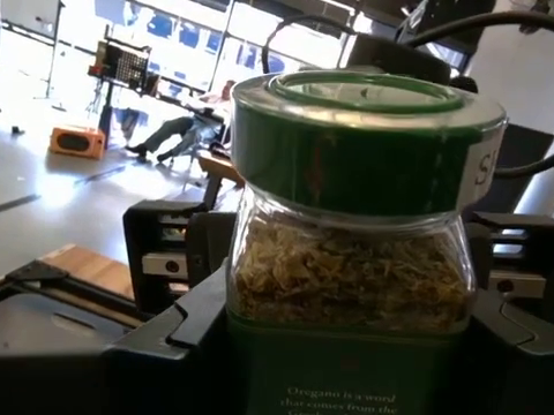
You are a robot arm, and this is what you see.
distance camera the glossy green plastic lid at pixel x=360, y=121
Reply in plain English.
The range from the camera to the glossy green plastic lid at pixel x=360, y=121 is 5 cm.
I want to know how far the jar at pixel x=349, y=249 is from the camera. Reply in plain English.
Measured from the camera, the jar at pixel x=349, y=249 is 6 cm away.
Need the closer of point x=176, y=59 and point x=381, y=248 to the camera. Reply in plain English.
When point x=176, y=59 and point x=381, y=248 are compared by distance to the camera, the closer is point x=381, y=248.
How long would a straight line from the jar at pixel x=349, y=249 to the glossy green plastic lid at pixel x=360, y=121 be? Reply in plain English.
The estimated distance from the glossy green plastic lid at pixel x=360, y=121 to the jar at pixel x=349, y=249 is 2 cm.
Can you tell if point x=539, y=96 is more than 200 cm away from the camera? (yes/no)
Yes.
